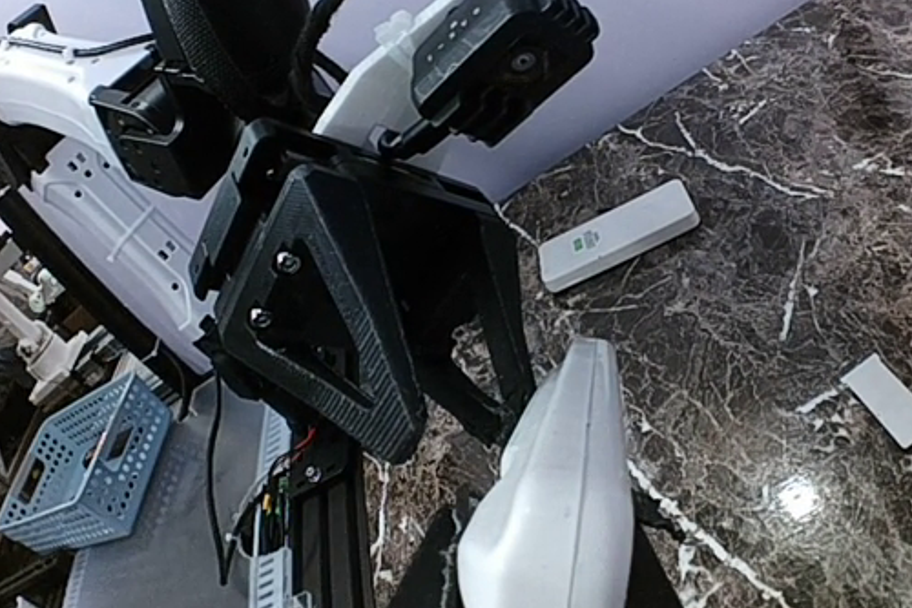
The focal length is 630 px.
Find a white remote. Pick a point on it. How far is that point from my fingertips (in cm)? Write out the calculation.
Where the fingertips would meet: at (533, 530), depth ≈ 9.4 cm
White remote: at (655, 216), depth ≈ 49.8 cm
Ahead = object depth - fingertip depth = 49.8 - 9.4 = 40.4 cm
Right of the fingertips ≈ 10.0 cm
Down from the fingertips ≈ -4.9 cm
Distance = √(ahead² + right² + down²) = √(40.4² + 10.0² + (-4.9)²) = 41.9 cm
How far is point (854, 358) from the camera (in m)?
0.325
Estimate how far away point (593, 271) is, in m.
0.502
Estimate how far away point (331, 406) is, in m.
0.153
